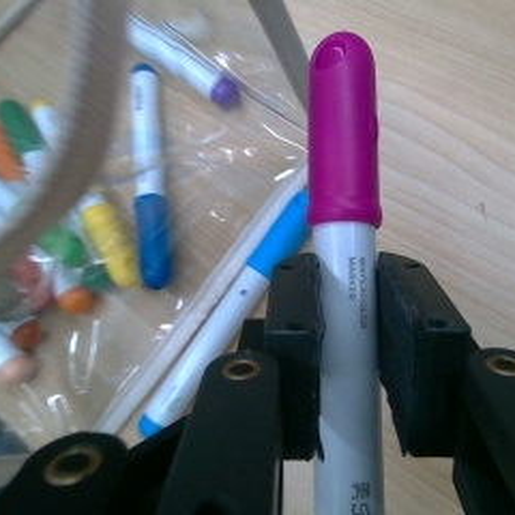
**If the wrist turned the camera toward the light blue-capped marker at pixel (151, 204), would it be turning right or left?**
left

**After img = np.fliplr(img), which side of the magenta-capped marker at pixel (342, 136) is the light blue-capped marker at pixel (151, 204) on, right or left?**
right

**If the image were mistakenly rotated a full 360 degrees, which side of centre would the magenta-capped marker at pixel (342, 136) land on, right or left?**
right

